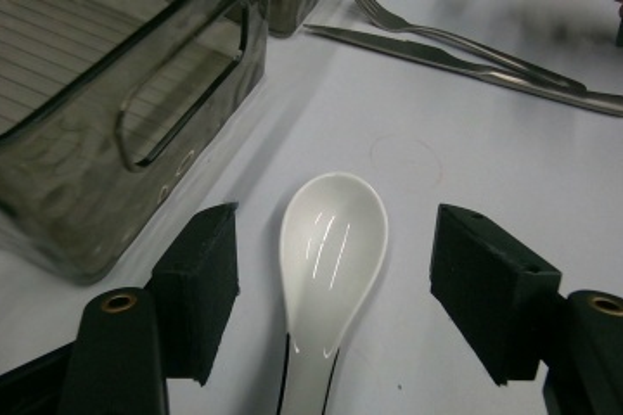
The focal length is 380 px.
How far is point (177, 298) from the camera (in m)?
0.066
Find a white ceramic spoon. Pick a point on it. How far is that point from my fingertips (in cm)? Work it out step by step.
Where the fingertips would meet: at (337, 228), depth ≈ 11.2 cm
White ceramic spoon: at (334, 222), depth ≈ 17.0 cm
Forward = object depth - fingertip depth = 17.0 - 11.2 = 5.8 cm
Right of the fingertips ≈ 0.5 cm
Down from the fingertips ≈ 0.0 cm
Total distance = √(forward² + right² + down²) = √(5.8² + 0.5² + 0.0²) = 5.8 cm
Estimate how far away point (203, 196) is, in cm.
16.7
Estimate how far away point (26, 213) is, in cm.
9.8
